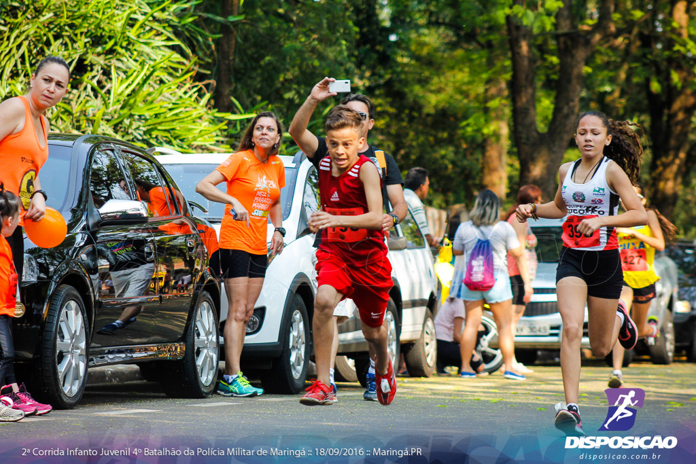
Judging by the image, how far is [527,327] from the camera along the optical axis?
89.2 ft

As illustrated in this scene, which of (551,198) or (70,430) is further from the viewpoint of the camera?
(551,198)

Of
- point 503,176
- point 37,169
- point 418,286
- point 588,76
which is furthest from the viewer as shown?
point 503,176

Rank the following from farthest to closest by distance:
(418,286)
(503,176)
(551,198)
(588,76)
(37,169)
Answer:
(503,176) > (588,76) > (551,198) > (418,286) > (37,169)

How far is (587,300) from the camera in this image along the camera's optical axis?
44.0 ft

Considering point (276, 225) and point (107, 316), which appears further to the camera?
point (276, 225)

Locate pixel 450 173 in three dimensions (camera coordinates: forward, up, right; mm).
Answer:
(69812, 1924, 3389)

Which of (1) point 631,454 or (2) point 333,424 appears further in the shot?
(2) point 333,424

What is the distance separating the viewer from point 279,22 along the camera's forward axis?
38.6 meters

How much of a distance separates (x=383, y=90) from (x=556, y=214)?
46.9 m

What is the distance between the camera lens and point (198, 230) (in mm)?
16594

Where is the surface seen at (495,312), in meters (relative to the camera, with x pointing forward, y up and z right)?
(23.25, -0.88, 1.61)

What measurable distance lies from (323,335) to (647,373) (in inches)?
536

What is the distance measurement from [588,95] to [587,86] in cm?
734

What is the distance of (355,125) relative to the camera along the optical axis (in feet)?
40.3

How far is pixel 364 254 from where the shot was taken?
41.9ft

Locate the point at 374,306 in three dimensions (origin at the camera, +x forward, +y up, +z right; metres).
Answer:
(13.05, -0.46, 0.16)

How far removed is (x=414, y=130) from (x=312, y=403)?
56.6 m

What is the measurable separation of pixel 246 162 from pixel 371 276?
13.6 ft

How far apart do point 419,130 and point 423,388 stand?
4907 centimetres

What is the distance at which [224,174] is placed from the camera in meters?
16.6

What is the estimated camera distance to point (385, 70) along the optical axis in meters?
53.2

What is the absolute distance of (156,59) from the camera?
26141 mm
